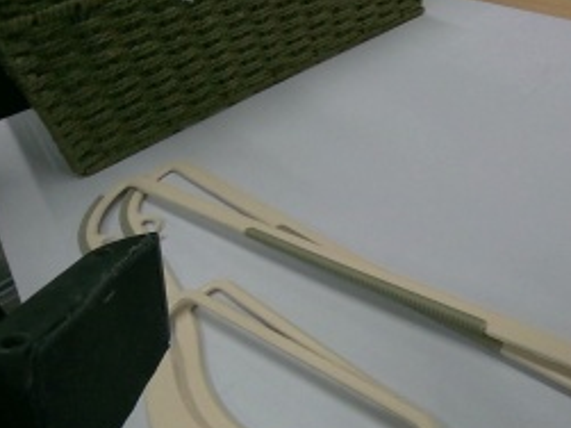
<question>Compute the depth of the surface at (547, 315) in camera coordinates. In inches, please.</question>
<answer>About 8.7 inches.</answer>
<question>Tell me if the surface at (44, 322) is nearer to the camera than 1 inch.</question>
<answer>no</answer>
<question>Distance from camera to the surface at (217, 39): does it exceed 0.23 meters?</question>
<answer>yes</answer>
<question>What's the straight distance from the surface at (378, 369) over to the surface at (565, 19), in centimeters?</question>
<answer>~39.8 centimeters</answer>
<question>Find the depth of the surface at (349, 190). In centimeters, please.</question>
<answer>Close to 32.4 centimeters.</answer>
